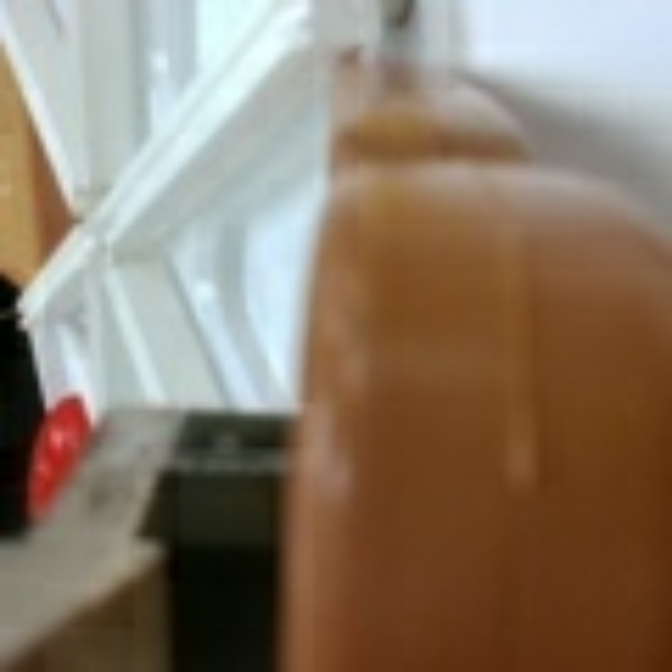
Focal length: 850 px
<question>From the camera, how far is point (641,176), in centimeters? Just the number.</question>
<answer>7.2</answer>
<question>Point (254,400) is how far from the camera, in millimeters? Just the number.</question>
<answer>144</answer>
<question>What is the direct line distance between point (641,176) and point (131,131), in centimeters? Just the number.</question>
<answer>11.1</answer>
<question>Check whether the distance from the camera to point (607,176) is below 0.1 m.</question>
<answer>yes</answer>
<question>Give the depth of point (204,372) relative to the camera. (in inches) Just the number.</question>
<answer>5.8</answer>
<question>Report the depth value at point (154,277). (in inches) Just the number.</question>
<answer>6.1</answer>
